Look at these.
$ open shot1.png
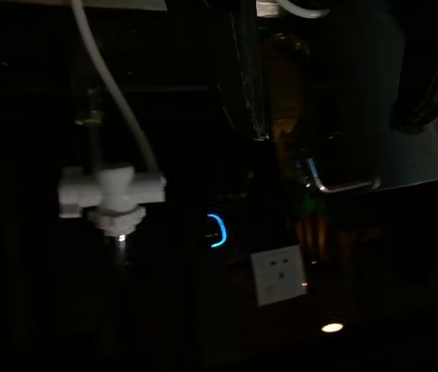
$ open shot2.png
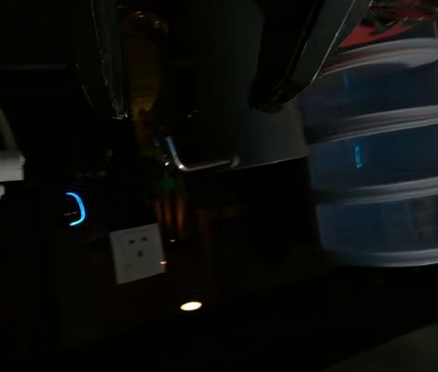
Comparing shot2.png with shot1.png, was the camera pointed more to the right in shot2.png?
yes
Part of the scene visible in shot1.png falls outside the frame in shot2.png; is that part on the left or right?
left
